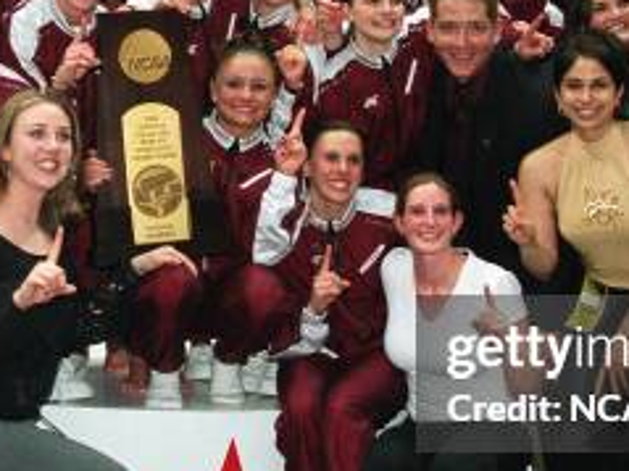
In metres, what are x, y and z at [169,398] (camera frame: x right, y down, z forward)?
(-0.42, 0.47, 4.36)

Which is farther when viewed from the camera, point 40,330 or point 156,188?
point 156,188

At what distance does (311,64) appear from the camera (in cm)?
462

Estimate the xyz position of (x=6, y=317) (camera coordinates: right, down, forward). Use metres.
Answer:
(-0.74, 0.20, 3.60)

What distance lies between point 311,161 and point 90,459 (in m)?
1.08

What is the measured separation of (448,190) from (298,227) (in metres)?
0.45

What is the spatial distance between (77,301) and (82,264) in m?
0.65

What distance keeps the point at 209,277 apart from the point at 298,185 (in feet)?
1.27

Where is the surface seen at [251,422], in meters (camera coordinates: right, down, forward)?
(-0.18, 0.52, 4.25)

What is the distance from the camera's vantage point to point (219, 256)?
445 centimetres

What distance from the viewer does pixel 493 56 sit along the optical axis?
464cm

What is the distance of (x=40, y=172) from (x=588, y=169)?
1.55 meters

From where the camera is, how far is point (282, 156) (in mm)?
4241

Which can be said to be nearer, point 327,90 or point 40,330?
point 40,330

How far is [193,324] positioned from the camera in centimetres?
439

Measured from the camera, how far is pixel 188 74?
4402 millimetres

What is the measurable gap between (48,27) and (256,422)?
1.35m

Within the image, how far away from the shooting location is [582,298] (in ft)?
14.2

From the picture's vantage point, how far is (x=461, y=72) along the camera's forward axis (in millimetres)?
4554

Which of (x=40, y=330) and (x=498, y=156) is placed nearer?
(x=40, y=330)

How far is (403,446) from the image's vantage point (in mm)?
4155
